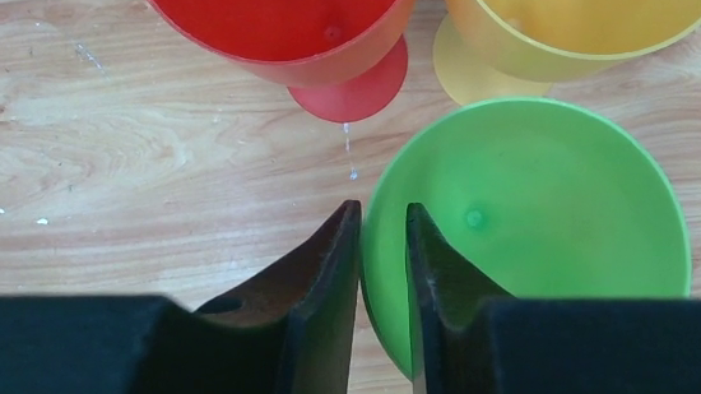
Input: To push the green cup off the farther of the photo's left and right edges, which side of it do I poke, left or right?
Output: Right
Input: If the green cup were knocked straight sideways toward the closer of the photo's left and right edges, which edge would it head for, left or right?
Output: Right
